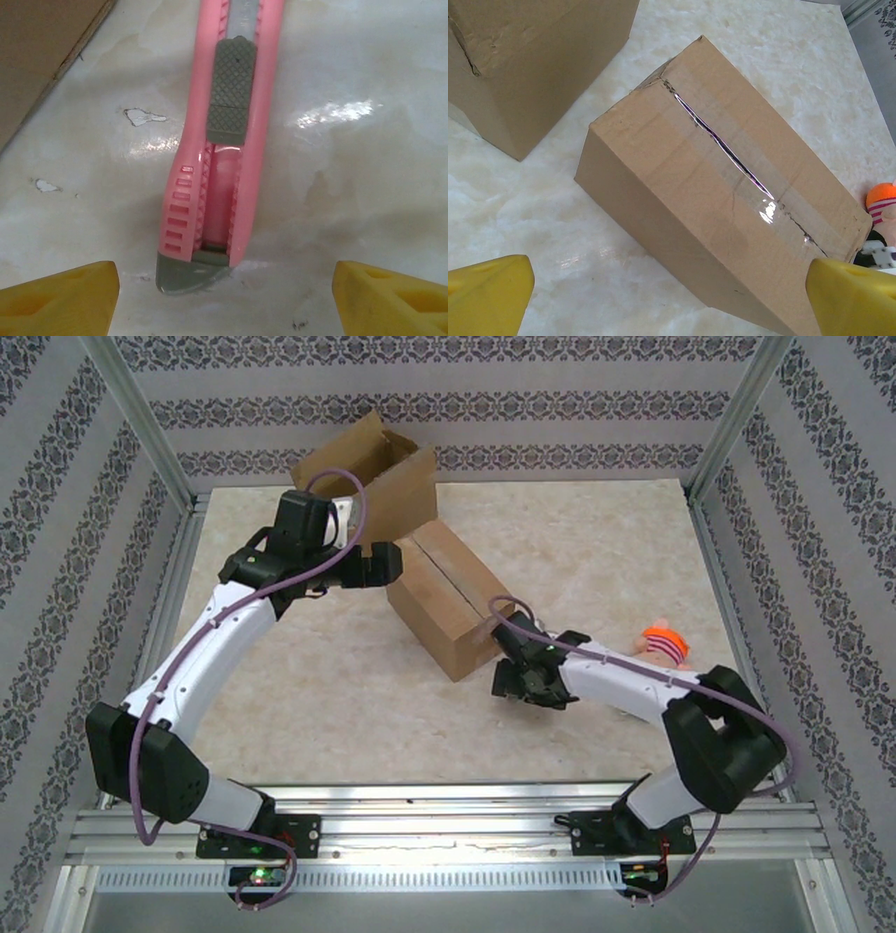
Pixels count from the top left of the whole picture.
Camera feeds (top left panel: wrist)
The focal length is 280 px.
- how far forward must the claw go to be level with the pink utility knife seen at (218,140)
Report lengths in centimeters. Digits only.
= 2.4
